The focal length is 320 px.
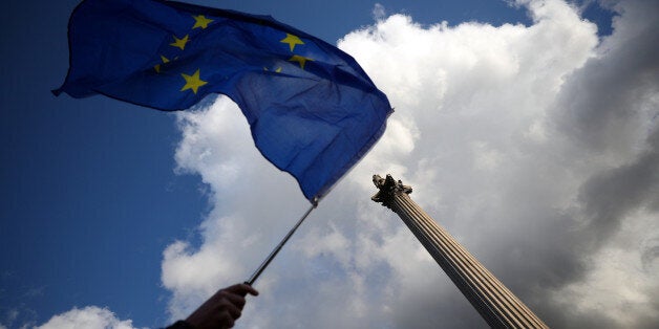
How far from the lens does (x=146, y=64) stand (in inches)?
269

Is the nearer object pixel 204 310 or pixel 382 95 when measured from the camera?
pixel 204 310

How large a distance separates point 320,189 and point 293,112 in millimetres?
1903

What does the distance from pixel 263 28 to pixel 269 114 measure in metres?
2.02

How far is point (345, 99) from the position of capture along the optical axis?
24.4 feet

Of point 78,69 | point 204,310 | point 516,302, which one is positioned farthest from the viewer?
point 516,302

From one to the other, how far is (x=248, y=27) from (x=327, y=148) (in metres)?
3.26

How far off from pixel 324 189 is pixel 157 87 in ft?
13.7

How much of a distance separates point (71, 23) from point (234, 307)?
664 cm

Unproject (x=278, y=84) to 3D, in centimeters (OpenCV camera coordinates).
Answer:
(-116, -182, 737)

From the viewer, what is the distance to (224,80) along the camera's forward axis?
7277 mm

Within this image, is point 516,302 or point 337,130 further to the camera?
point 516,302

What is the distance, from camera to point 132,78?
671 cm

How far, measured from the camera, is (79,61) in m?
6.16

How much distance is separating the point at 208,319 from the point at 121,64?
6.33 m

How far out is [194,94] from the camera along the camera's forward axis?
23.2 ft

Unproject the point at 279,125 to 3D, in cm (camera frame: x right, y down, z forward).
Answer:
(-109, -86, 708)

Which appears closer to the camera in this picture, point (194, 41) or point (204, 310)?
point (204, 310)

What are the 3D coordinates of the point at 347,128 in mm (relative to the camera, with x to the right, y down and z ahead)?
(410, -807, 7242)

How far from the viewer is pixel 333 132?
7.18m

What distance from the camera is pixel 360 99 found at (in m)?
7.44

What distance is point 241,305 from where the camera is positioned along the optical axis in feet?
8.30

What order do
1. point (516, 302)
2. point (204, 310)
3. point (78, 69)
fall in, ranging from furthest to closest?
1. point (516, 302)
2. point (78, 69)
3. point (204, 310)
